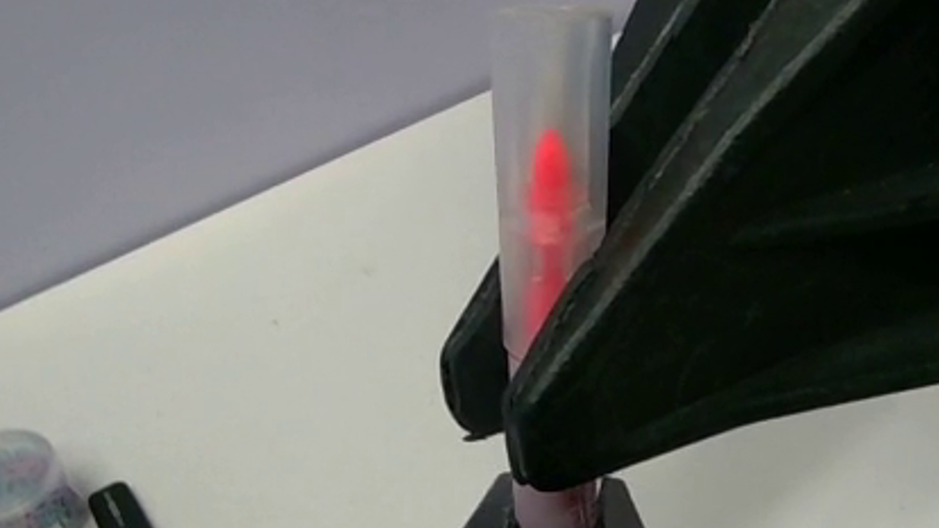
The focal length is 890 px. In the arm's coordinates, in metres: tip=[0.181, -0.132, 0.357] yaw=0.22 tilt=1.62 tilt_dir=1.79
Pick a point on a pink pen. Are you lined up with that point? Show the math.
Pink pen: pixel (552, 180)
Spot straight below the gripper: (565, 494)
Offset right in the picture: about -0.002 m
Offset up in the picture: about -0.009 m, ignoring height (the point only appears above the landing spot because of the viewpoint)
Picture right, in the arm's axes = (cos(yaw), sin(yaw)) = (cos(0.22), sin(0.22)) = (0.976, 0.218)
Picture up, in the arm's axes = (-sin(yaw), cos(yaw)) = (-0.218, 0.976)
Move = offset right * picture right + offset up * picture up = -0.002 * (0.976, 0.218) + (-0.009) * (-0.218, 0.976) = (0.000, -0.009) m
Target = tip + move = (0.181, -0.132) + (0.000, -0.009) = (0.181, -0.141) m
Distance to move = sqrt(0.000^2 + (-0.009)^2) = 0.009 m
Lined up (within 0.02 m)? 0.009 < 0.02, so yes
